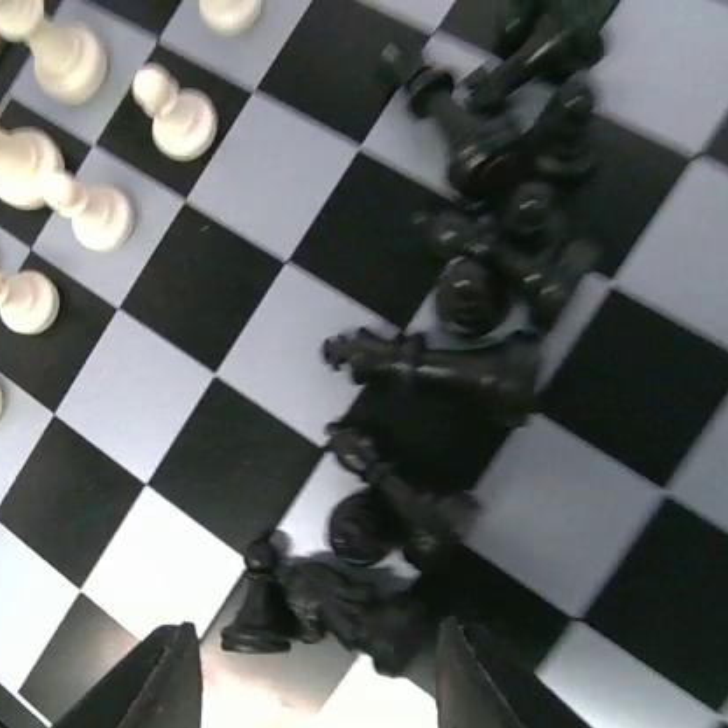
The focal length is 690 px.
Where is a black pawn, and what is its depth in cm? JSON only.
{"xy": [265, 625], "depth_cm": 15.3}
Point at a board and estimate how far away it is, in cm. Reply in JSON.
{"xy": [665, 552], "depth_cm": 13.7}
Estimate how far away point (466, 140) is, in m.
0.137
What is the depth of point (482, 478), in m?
0.147
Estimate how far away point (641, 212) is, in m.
0.143
